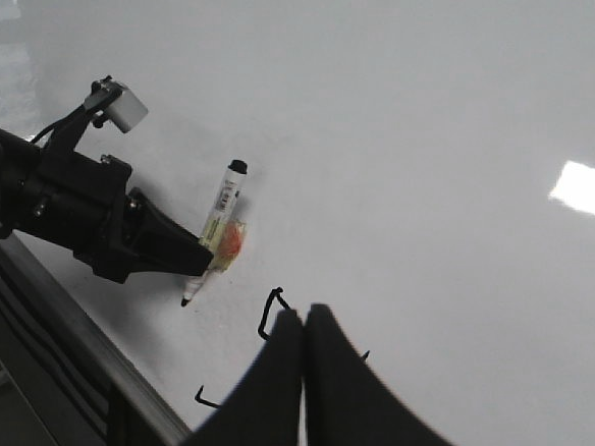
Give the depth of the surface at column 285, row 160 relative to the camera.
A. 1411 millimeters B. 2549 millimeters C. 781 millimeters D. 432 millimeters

D

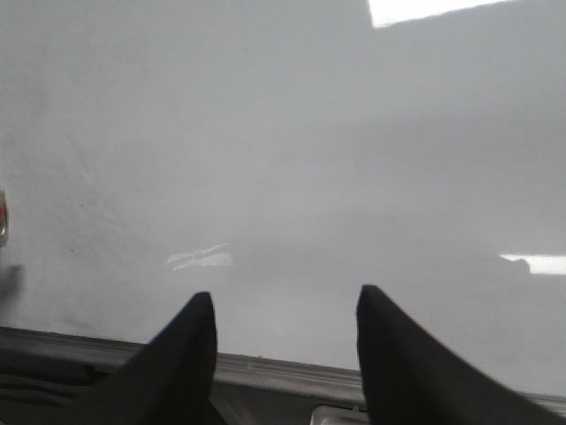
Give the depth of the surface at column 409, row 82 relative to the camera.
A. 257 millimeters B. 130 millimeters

A

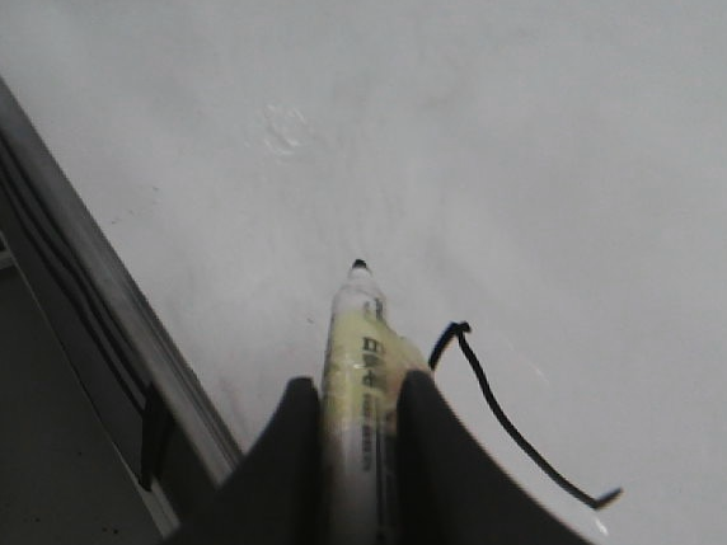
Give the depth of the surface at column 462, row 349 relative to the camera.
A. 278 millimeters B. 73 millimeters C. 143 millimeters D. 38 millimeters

A

